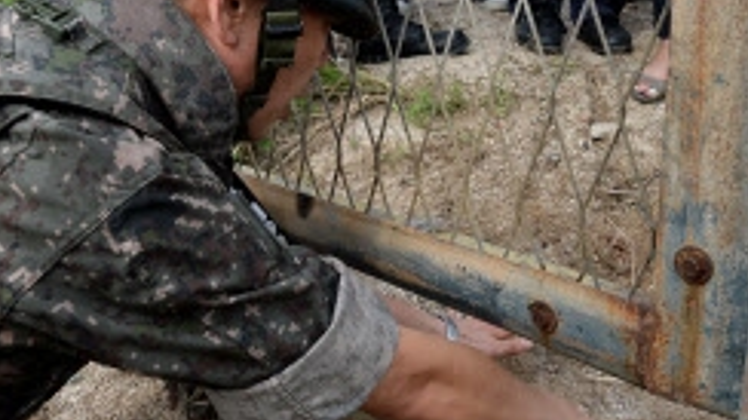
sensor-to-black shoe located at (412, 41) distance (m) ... 2.8
